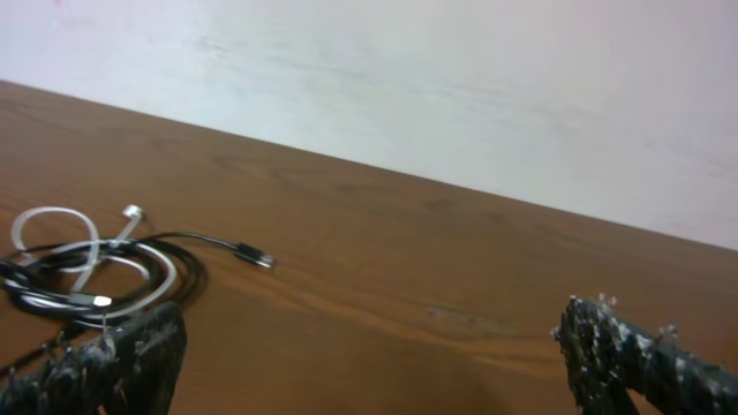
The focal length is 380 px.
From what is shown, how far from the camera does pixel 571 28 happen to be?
48.7cm

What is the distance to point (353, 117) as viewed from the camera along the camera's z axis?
603 mm

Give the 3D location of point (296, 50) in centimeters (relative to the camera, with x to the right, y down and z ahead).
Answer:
(-10.6, -24.1, 57.7)

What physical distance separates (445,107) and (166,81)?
0.48 meters

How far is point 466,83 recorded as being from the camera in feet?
1.78

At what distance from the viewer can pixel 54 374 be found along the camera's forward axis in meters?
0.06

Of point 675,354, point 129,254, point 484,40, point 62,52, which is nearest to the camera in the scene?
point 675,354

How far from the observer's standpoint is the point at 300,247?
411 millimetres

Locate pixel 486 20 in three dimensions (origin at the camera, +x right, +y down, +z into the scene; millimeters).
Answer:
(163, -252, 504)

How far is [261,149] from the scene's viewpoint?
0.62m

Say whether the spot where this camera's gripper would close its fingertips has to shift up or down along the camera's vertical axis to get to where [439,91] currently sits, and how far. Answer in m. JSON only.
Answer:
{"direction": "up", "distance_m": 0.205}

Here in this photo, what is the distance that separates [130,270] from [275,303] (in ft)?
0.46

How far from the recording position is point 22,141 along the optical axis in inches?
20.68

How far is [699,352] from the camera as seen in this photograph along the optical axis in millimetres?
359

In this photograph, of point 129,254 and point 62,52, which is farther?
point 62,52

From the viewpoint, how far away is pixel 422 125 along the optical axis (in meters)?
0.58

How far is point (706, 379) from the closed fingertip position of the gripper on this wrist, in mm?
65

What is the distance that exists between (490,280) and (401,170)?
0.884 feet

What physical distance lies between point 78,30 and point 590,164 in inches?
34.42

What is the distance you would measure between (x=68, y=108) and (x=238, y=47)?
0.34 metres

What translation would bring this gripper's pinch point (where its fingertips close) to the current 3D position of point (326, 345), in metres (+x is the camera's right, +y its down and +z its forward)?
(-0.031, 0.079, 0.209)

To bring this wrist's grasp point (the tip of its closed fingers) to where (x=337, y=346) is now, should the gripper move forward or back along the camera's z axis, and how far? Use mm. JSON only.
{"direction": "forward", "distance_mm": 209}

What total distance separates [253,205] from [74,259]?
19.0 cm

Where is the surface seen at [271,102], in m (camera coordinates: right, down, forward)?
(-0.157, -0.173, 0.623)

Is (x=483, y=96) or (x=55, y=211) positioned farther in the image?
(x=483, y=96)

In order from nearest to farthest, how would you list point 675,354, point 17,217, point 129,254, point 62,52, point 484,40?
point 675,354 < point 129,254 < point 17,217 < point 484,40 < point 62,52

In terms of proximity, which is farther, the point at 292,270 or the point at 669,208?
the point at 669,208
